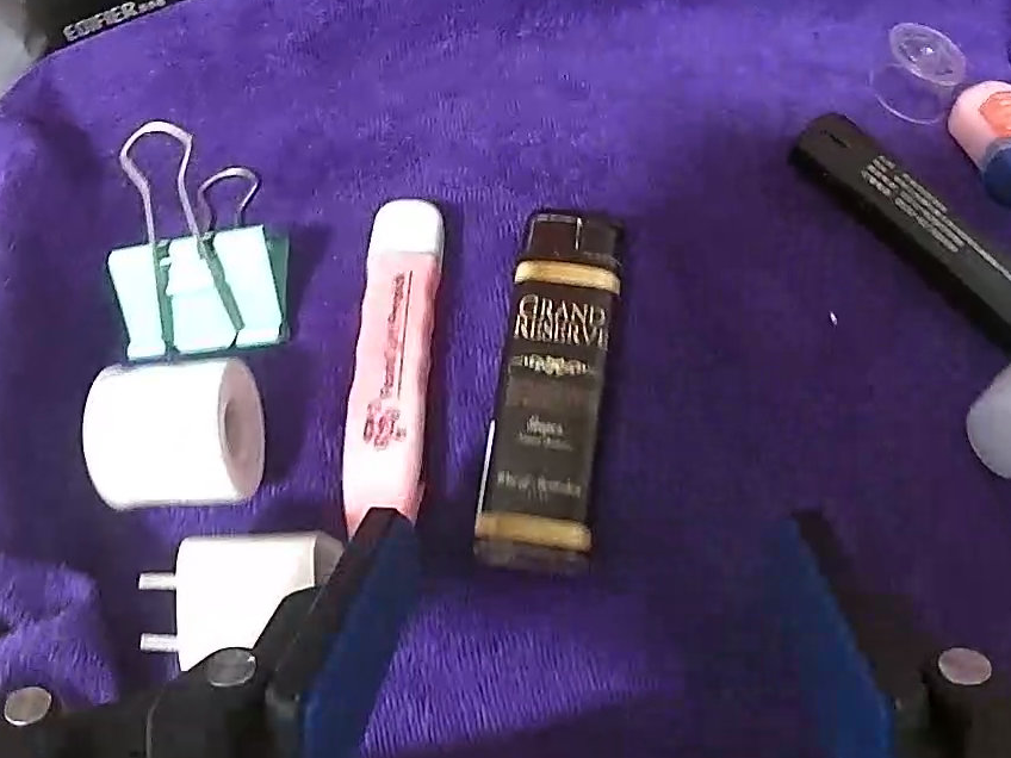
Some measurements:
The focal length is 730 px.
<question>Scanning sideways across the image, starting from which edge, left or right, would the mint binder clip @ (198,294) turn up sooner?</question>
<answer>Left.</answer>
<question>If the mint binder clip @ (198,294) were moved to the other side of the black-gold Grand Reserve lighter @ (552,389), which way would it travel in the picture, right or left?</question>
<answer>Right.</answer>
<question>Suppose an object were set at the exact midpoint of the small pink-blue jar @ (999,120) and the white plug @ (229,588). Would it show up right of the small pink-blue jar @ (999,120) in the image?</question>
<answer>No.</answer>
<question>Does nudging the pink tube @ (396,364) on its left side, as the camera sees it, move it closer or farther, relative to the black stick @ (918,227)?</question>
<answer>Closer.</answer>
<question>If we cropped this photo down to only its right half, would the black stick @ (918,227) still be in it?</question>
<answer>Yes.</answer>
<question>I want a half-size crop that includes the small pink-blue jar @ (999,120). Which half do I discard, right or left?</question>
<answer>Left.</answer>
